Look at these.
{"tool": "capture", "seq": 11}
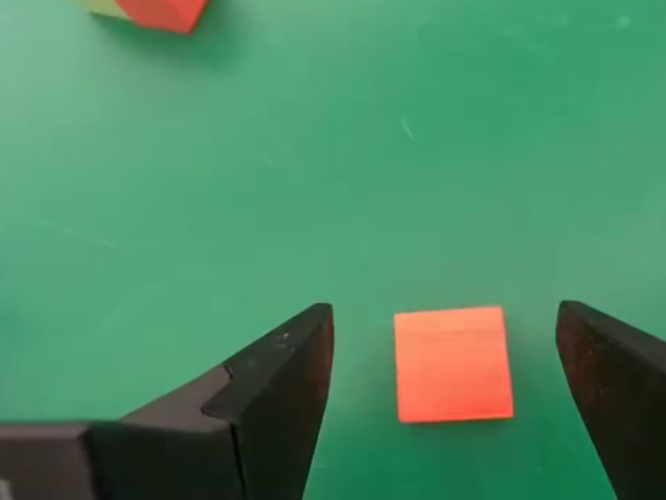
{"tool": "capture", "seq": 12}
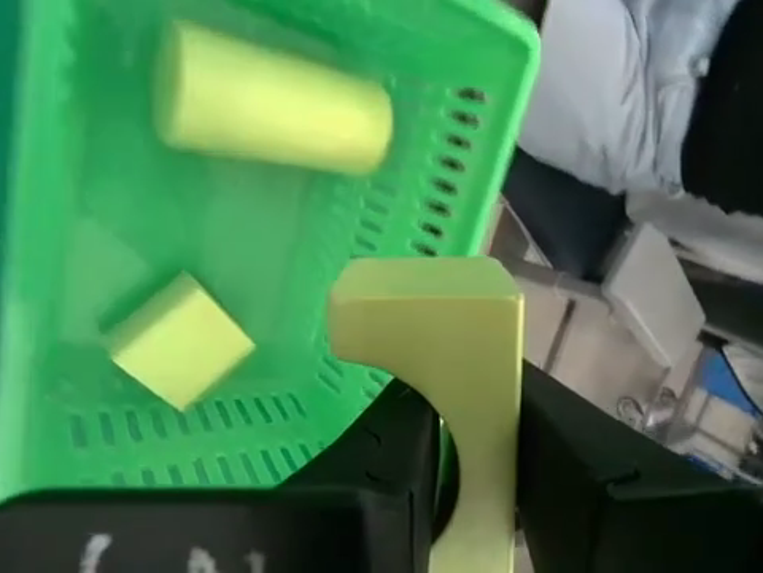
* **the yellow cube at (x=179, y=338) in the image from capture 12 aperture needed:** 1.2 inches.
